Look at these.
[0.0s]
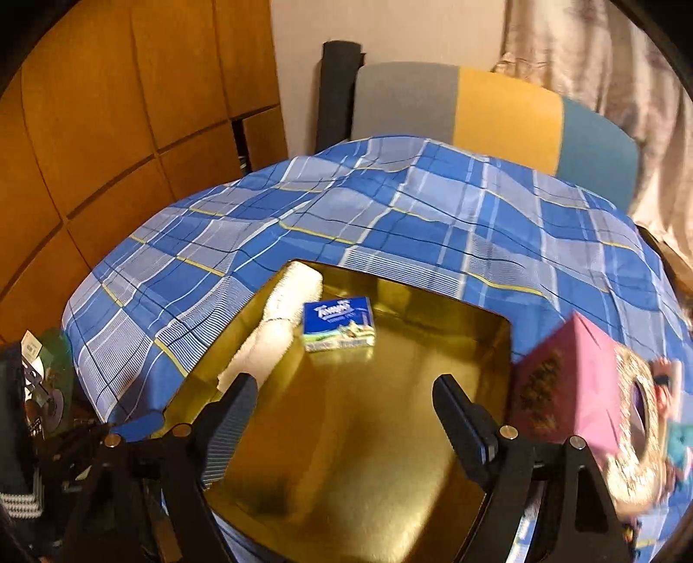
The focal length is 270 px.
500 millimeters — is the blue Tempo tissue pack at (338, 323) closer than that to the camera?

yes

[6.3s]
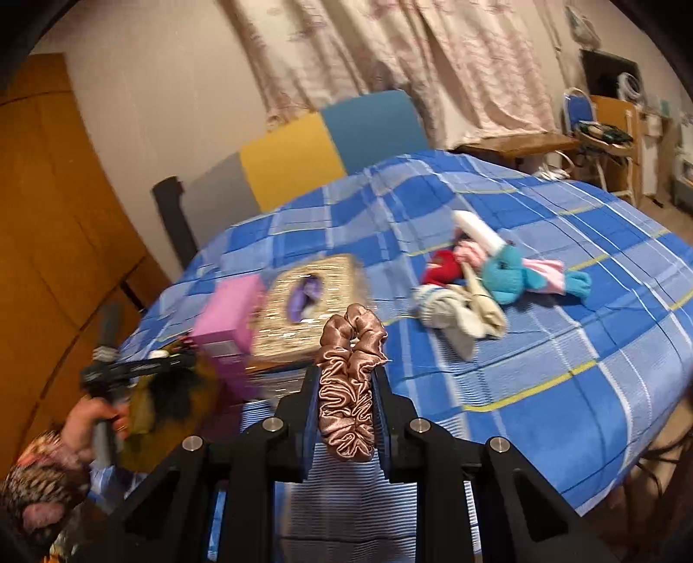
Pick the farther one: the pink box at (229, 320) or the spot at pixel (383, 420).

the pink box at (229, 320)

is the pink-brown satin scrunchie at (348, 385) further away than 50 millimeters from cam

yes

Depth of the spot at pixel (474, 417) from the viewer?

205 millimeters

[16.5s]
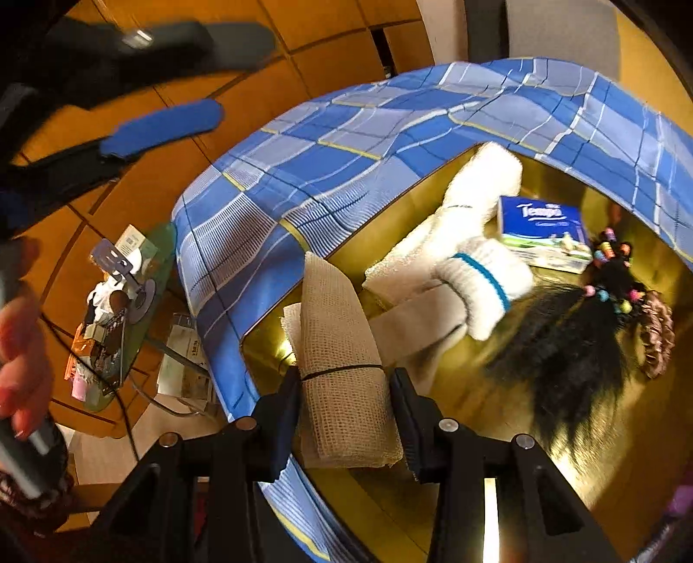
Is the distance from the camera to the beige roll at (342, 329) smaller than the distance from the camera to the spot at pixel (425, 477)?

no

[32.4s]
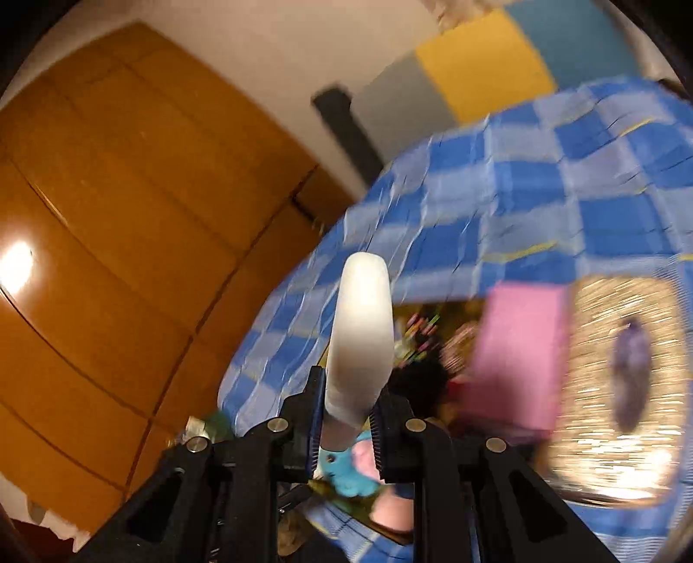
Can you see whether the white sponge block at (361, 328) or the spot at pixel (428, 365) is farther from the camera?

the spot at pixel (428, 365)

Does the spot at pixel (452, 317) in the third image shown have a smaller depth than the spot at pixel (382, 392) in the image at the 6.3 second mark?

no

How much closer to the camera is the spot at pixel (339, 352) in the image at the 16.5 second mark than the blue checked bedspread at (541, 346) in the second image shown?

119 millimeters

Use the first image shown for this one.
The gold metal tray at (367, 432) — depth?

227 millimeters

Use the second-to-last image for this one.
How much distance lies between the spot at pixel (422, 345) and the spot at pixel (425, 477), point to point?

87 millimeters

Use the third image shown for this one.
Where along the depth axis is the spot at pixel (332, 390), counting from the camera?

98 millimeters

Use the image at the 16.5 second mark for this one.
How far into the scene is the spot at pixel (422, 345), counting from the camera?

142 millimeters

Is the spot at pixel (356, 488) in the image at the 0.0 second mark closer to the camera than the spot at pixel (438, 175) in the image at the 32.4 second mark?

yes

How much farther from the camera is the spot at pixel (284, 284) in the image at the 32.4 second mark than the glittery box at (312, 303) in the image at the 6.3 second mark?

729 millimeters

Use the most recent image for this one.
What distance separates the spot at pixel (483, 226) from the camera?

407 millimeters

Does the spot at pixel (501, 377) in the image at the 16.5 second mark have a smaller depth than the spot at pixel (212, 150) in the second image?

yes

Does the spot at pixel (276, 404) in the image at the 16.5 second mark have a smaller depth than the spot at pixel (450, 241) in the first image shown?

yes

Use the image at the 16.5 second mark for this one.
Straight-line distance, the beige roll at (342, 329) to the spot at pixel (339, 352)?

12 millimeters

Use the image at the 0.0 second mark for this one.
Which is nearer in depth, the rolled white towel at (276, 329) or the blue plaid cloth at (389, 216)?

the rolled white towel

